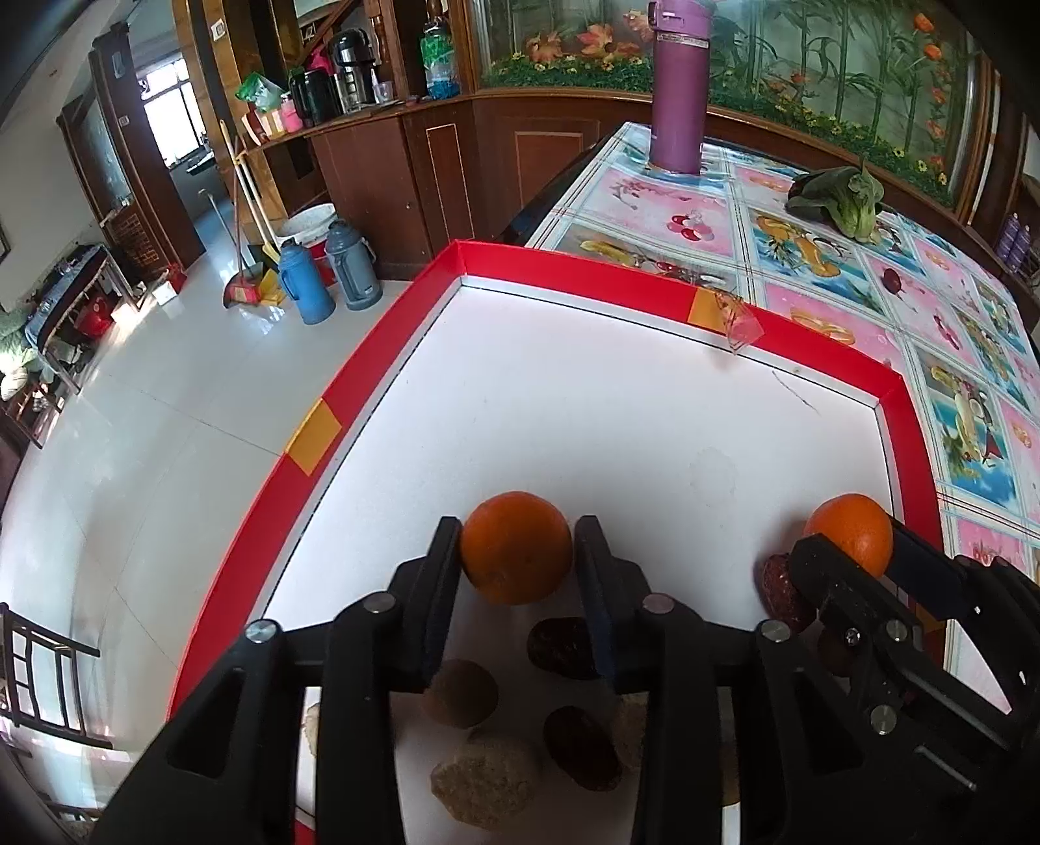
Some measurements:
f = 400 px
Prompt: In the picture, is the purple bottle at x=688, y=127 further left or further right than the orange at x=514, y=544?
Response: right

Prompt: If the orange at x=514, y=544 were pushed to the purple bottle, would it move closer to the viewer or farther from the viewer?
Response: farther

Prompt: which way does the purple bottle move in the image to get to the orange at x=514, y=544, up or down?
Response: down

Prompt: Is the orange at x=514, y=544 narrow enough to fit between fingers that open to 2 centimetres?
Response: no

